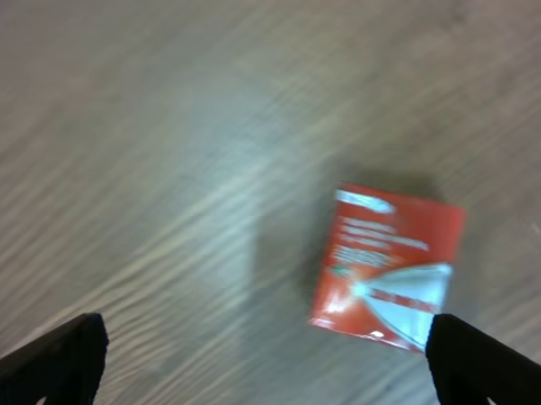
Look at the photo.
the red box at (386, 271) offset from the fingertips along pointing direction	0.101 m
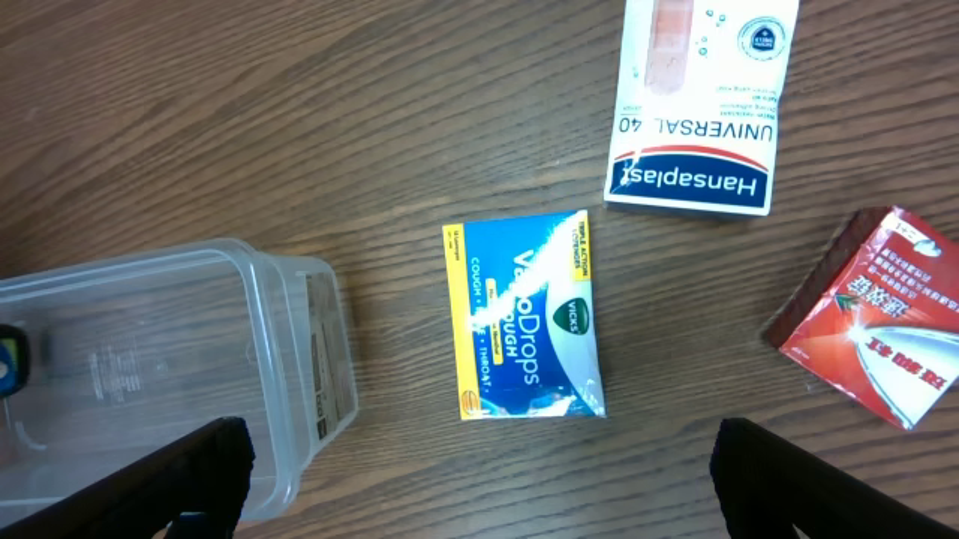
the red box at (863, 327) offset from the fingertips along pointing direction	0.129 m
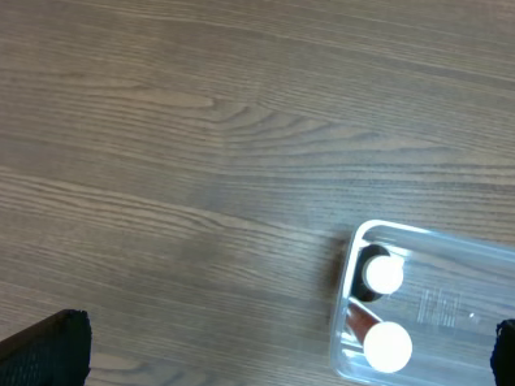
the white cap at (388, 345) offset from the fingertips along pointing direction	0.147 m
